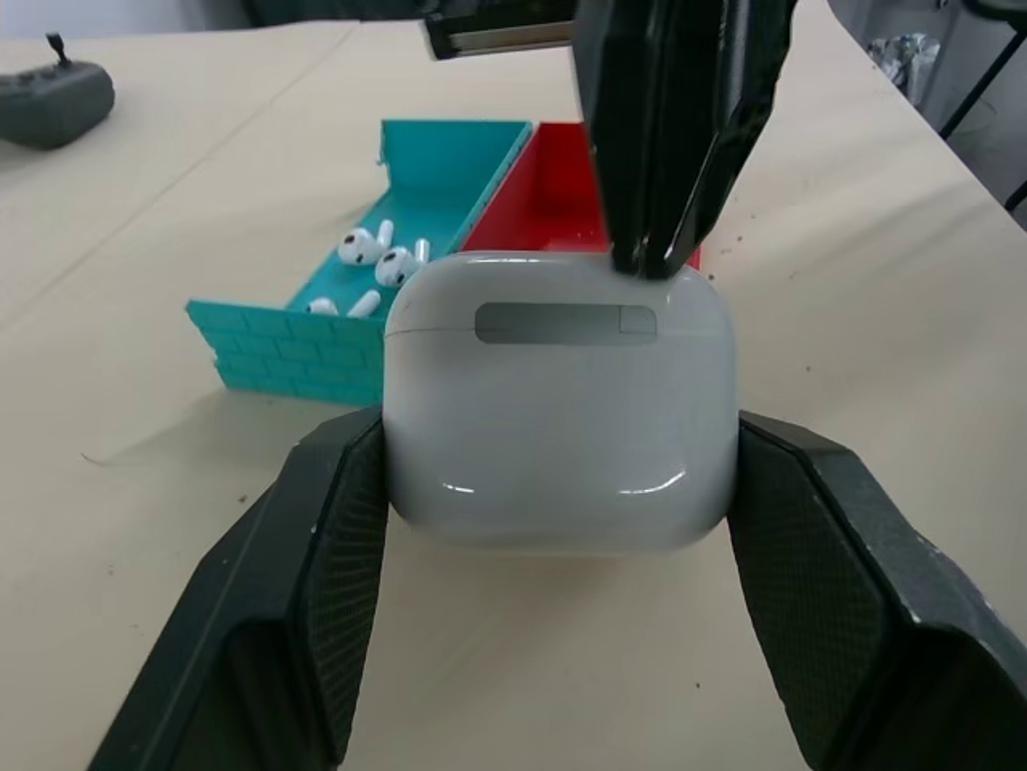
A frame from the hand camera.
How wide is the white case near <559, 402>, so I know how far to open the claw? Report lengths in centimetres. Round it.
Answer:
Around 5 centimetres, I'd say.
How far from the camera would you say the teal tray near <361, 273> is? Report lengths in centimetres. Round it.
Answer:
Close to 27 centimetres.
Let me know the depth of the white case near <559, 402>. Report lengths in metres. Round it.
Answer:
The camera is 0.09 metres from the white case near <559, 402>.
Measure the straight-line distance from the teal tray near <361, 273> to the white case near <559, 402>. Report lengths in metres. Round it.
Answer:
The distance is about 0.20 metres.
